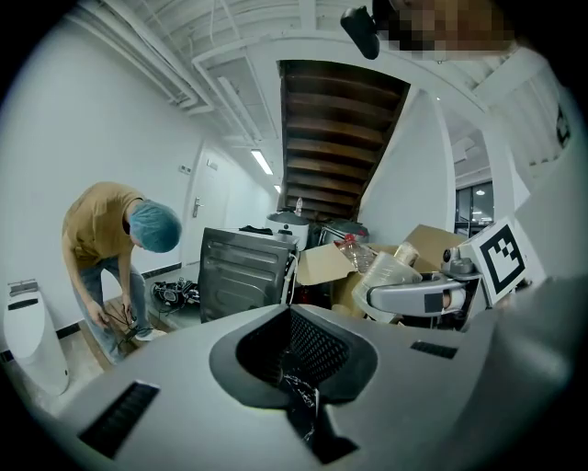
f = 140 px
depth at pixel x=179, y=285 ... 1.14 metres.
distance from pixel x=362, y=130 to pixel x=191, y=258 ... 3.16 metres.
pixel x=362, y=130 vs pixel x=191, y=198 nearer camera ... Pixel x=362, y=130.
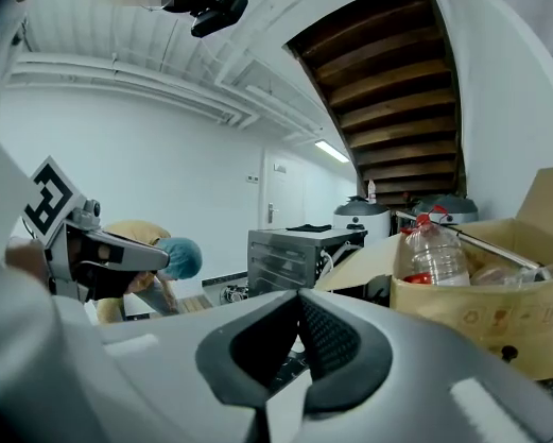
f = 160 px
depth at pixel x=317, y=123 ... 2.19 metres.
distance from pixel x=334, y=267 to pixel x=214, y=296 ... 1.69 metres.
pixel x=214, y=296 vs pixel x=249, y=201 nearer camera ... Pixel x=214, y=296.
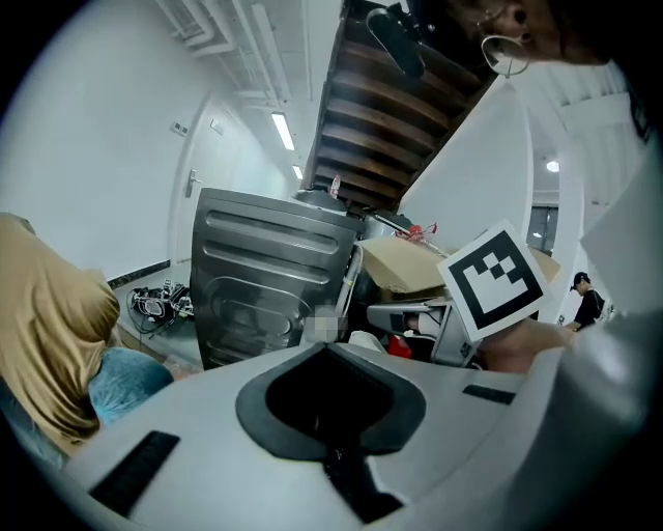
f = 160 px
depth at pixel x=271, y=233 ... 0.42 metres.
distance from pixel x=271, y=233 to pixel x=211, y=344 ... 0.55 metres.
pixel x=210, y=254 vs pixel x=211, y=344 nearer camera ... Pixel x=210, y=254.
